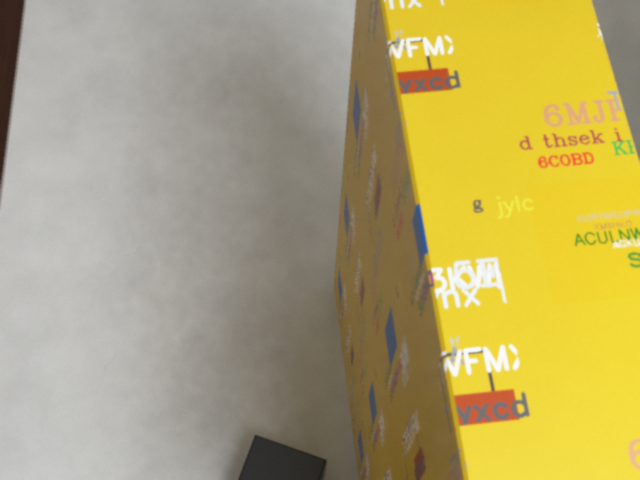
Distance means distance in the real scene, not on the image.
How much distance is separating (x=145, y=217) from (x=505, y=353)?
13.75 inches

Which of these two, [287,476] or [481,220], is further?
[287,476]

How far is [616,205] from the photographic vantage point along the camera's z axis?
0.669 feet

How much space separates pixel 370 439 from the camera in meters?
0.367

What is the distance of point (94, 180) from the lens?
51.7 cm

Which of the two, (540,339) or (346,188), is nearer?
(540,339)

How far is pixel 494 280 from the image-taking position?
0.643 ft

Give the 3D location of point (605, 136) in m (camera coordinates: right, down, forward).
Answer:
(0.067, -0.024, 0.211)

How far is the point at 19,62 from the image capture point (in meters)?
0.550

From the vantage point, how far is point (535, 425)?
18.3 cm

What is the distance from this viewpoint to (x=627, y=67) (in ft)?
1.823

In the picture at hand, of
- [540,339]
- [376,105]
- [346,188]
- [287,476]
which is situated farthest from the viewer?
[287,476]

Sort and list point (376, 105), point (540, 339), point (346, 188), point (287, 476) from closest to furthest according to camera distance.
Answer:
point (540, 339), point (376, 105), point (346, 188), point (287, 476)

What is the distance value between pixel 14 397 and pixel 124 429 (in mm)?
60

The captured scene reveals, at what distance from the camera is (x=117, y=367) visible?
47.2 centimetres

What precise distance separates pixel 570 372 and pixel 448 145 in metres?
0.059

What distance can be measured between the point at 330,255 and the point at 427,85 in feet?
0.945

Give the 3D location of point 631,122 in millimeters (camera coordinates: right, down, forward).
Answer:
(186, -70, 539)

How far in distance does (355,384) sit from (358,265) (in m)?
0.087

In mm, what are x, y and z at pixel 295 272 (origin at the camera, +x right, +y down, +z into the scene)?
(-13, 18, 496)

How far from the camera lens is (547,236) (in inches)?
7.89

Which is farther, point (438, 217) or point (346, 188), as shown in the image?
point (346, 188)

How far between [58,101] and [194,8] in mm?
104
